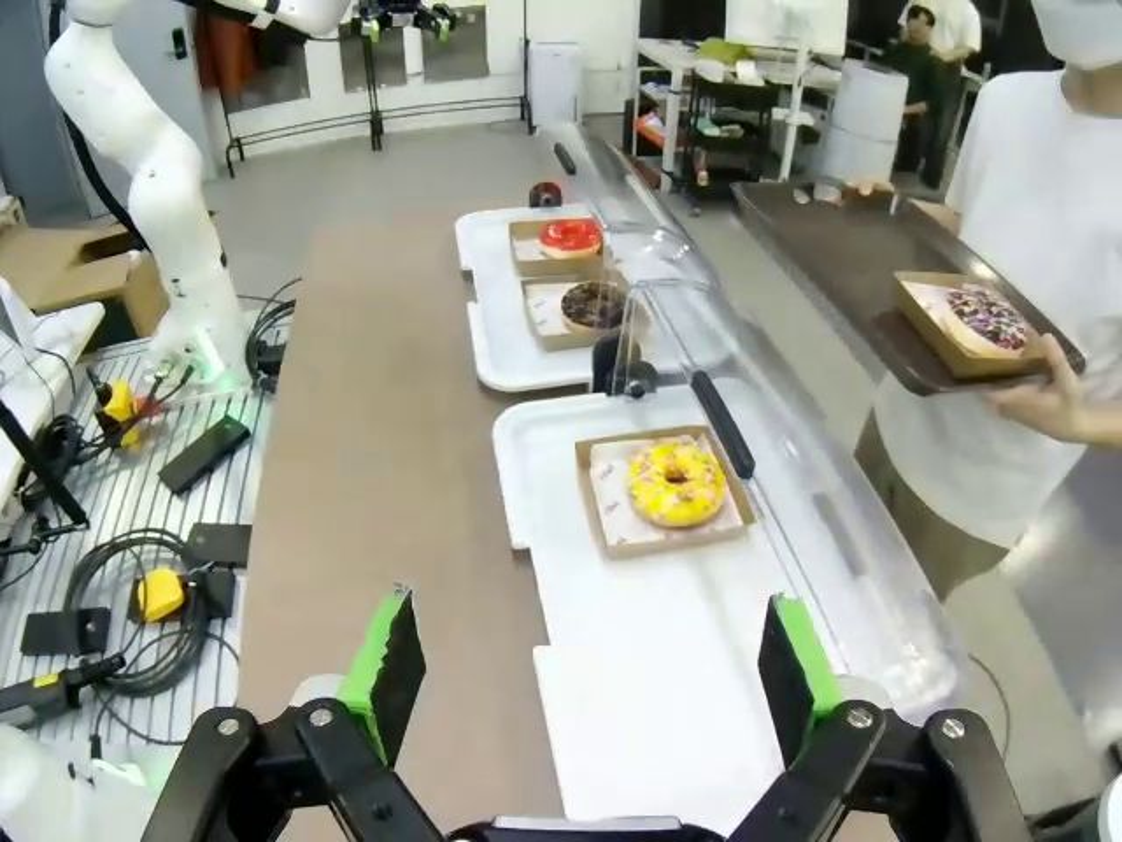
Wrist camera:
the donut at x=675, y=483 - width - 9.3 centimetres.
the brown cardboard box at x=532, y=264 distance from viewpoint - 88.0 centimetres.
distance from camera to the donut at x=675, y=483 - 59.3 centimetres.
